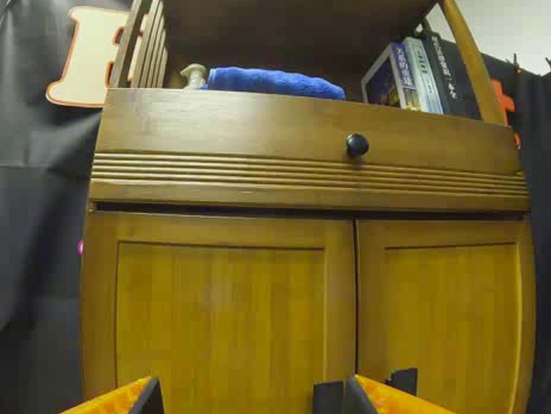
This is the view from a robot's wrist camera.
is the surface at x=45, y=16 nearer to camera compared to the black knob at pixel x=356, y=145
(A) Yes
(B) No
B

How long would a straight line from the black knob at pixel x=356, y=145 to the wooden shoe cabinet at pixel x=309, y=186 be?
(A) 41 millimeters
(B) 71 millimeters
B

Distance of the surface at x=55, y=207 from the lens?
(A) 671 millimeters
(B) 181 millimeters
(C) 1290 millimeters
(D) 349 millimeters
A

which one is more distant the surface at x=14, y=230 or the blue towel at pixel x=274, y=82
(A) the blue towel at pixel x=274, y=82
(B) the surface at x=14, y=230
B

Range to the wooden shoe cabinet at pixel x=309, y=186?
(A) 573 millimeters
(B) 389 millimeters
B

What's the distance from my viewpoint to the surface at x=411, y=115?
(A) 726 millimeters
(B) 446 millimeters
B

From this vantage point, how far off is the surface at x=36, y=283?
(A) 628 millimeters
(B) 1023 millimeters
(C) 1667 millimeters
A

